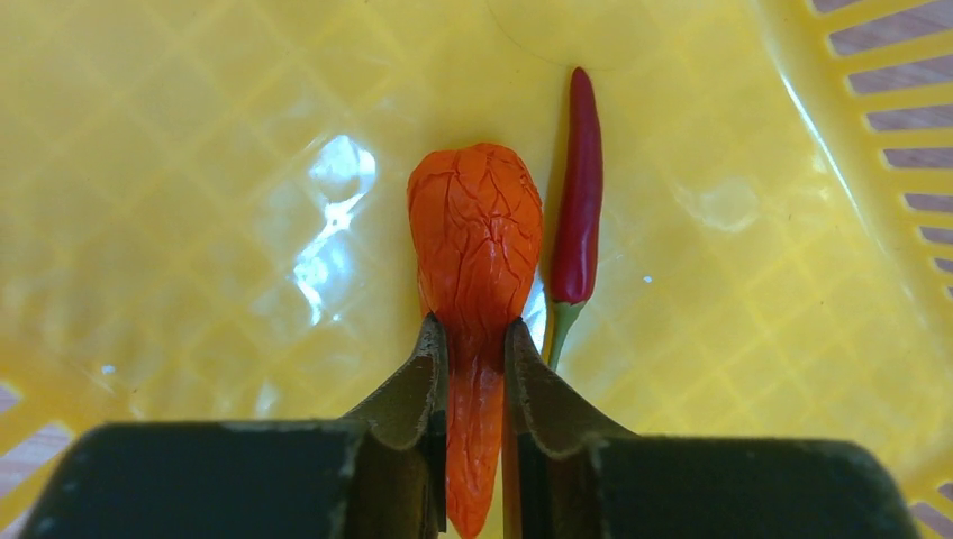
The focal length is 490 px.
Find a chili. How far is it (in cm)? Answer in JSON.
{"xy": [579, 191], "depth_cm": 15.3}
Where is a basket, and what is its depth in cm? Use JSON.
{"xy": [169, 168], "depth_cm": 14.4}
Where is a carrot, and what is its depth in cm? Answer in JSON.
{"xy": [474, 225], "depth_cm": 12.7}
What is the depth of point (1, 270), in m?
0.14
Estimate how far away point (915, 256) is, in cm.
17.3
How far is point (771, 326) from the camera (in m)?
0.18
